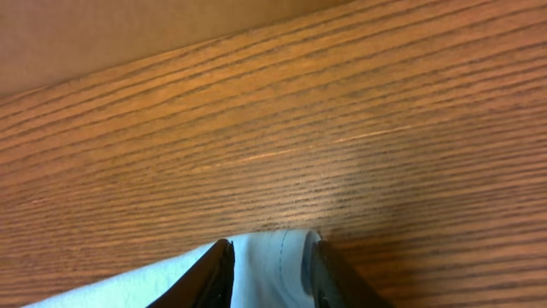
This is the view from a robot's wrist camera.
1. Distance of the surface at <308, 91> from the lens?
14.4 cm.
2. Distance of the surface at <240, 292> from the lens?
11.7 cm.
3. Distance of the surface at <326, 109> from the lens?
13.9 cm.
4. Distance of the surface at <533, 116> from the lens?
11.7 cm.
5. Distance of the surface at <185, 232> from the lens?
13.3 cm.
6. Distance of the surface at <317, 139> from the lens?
13.5 cm.
